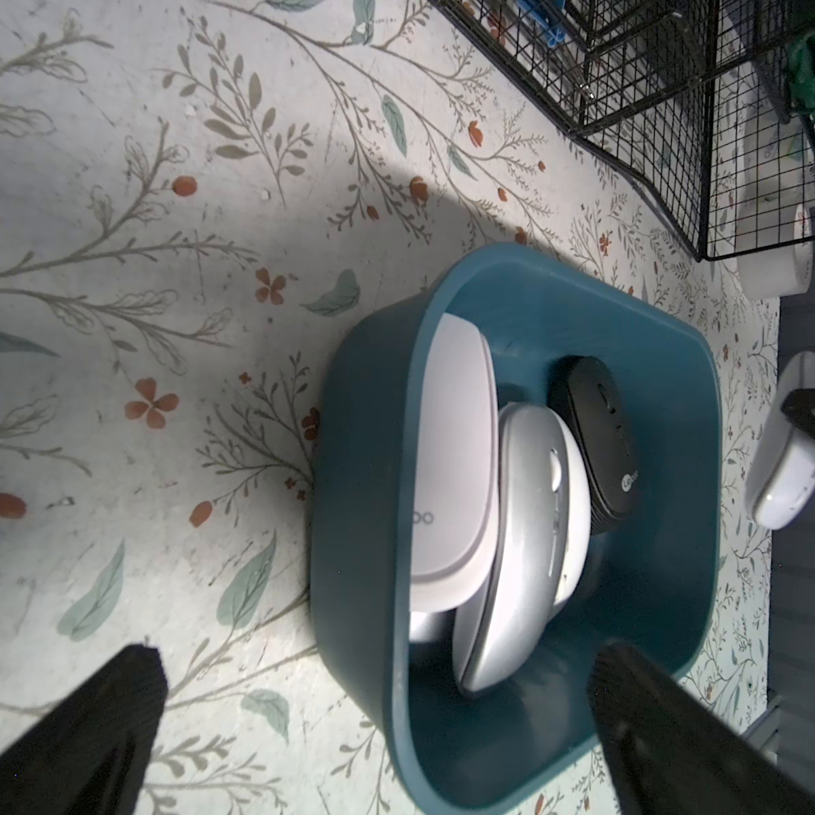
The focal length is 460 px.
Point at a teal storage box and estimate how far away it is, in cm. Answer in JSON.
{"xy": [477, 754], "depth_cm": 15.5}
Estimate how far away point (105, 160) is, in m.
0.130
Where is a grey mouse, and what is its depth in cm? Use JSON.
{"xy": [500, 621], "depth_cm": 16.5}
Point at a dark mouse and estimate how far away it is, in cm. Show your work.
Location: (582, 394)
Opposite edges: (570, 358), (624, 518)
Apparent size = sqrt((624 - 570)^2 + (518 - 358)^2) = 169 px
Actual size: about 9.0 cm
Distance from the camera = focal length * actual size / apparent size = 460 * 9.0 / 169 = 24.5 cm
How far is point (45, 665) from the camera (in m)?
0.123
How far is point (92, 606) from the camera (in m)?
0.129
